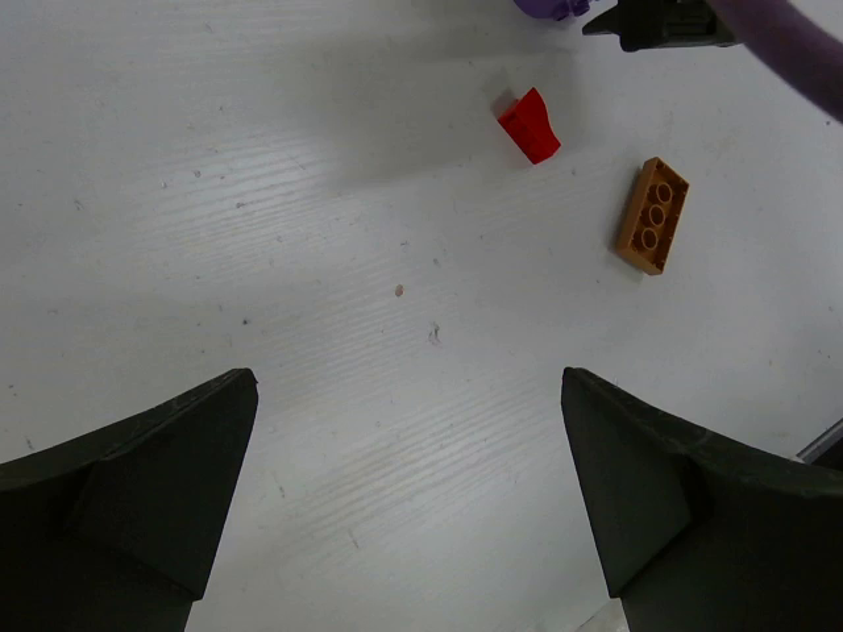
the red lego seen at (530, 127) measured width: 2.0cm
the red lego seen at (530, 127) longest dimension: 3.4cm
straight-line distance the orange-brown brick seen at (650, 215) to the red lego seen at (530, 127): 9.4cm
depth to the orange-brown brick seen at (650, 215): 30.0cm
